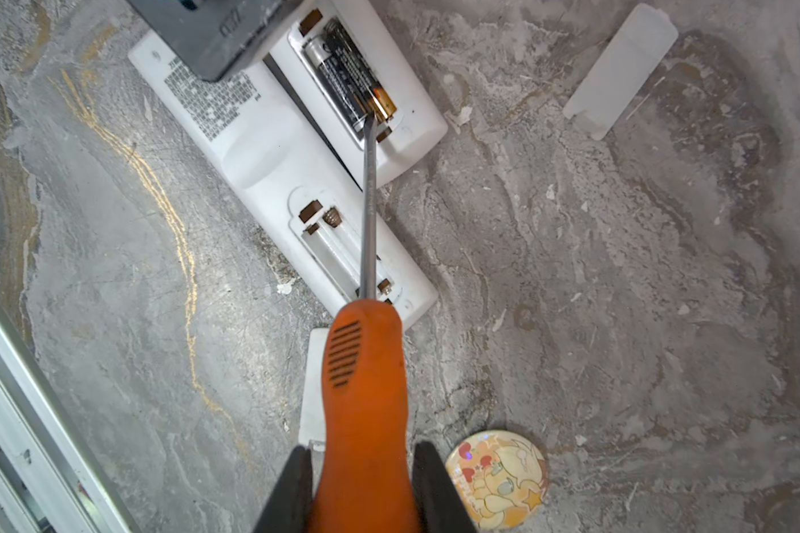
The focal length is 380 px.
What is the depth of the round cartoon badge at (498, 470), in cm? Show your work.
True size ~ 5.6 cm
Endpoints: (479, 432), (525, 521)
Size in the image = sqrt((525 - 479)**2 + (521 - 432)**2) = 100 px
Depth = focal length * true size / size in the image = 380 * 5.6 / 100 = 21.3 cm
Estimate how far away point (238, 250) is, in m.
0.206
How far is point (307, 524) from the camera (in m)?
0.072
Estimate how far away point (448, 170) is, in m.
0.199
